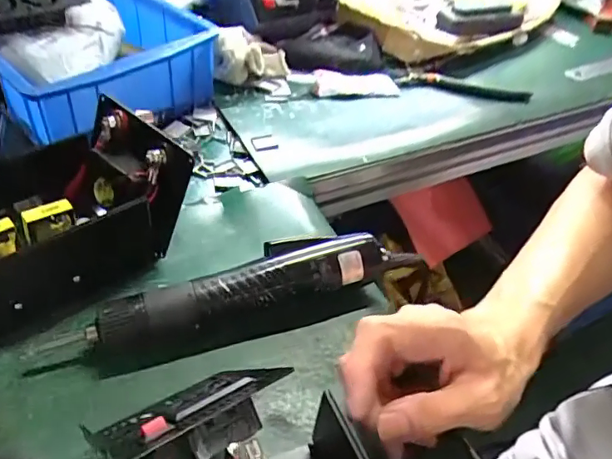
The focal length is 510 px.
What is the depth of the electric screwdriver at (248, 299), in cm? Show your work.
Edges: (98, 348), (382, 246)
True size parallel to the image plane: about 20.2 cm
Apparent size = sqrt((382 - 98)^2 + (348 - 246)^2) = 302 px
Depth = focal length * true size / apparent size = 510 * 20.2 / 302 = 34.1 cm
